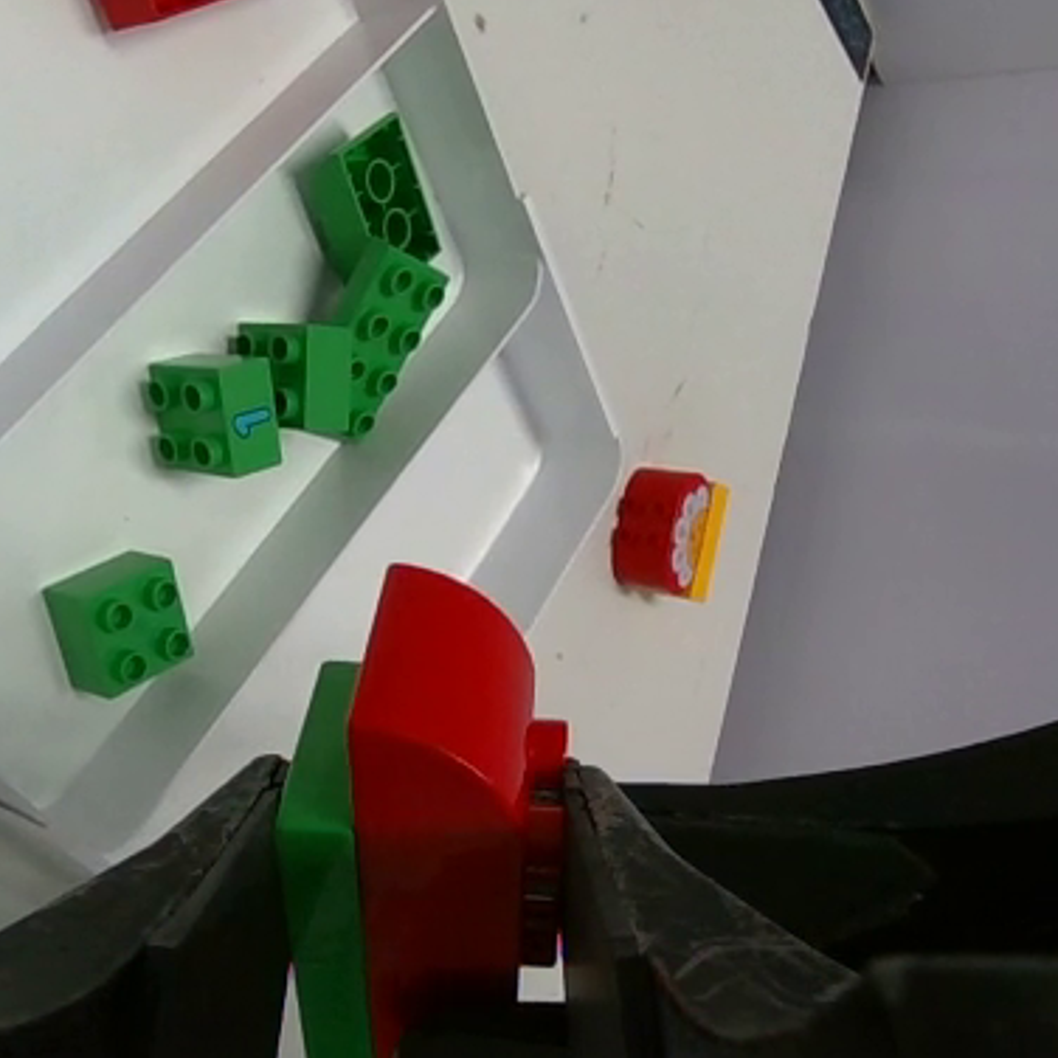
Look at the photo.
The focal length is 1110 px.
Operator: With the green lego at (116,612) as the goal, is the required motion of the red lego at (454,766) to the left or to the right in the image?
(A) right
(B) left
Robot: B
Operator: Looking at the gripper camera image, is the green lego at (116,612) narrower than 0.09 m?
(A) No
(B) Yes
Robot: B
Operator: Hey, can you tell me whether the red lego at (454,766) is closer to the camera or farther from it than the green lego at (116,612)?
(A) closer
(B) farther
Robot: A
